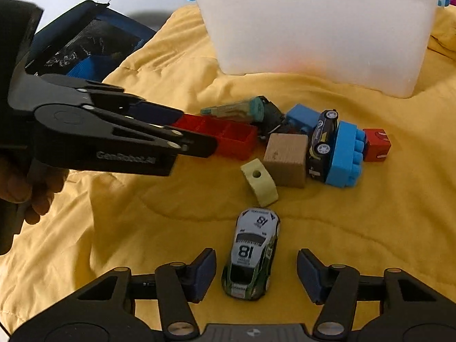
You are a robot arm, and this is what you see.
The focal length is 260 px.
Q1. Does the black toy car at (322, 139) stretch wider than 3 cm?
A1. nope

Q2. Edge to edge, how wide is the grey-green toy car at (246, 272)? Roughly is fine.
A2. 3 cm

Q3. What's the physical length of the grey-green toy car at (246, 272)? Roughly is fine.
A3. 6 cm

Q4. what is distance between the black toy car at (322, 139) and the grey-green toy car at (246, 272)
Roughly is fine.
A4. 11 cm

Q5. So which is further, the grey-green toy car at (246, 272) or the red block at (377, 147)?
A5. the red block

Q6. Looking at this photo, what's the depth of the black toy car at (322, 139)? Roughly is fine.
A6. 18 cm

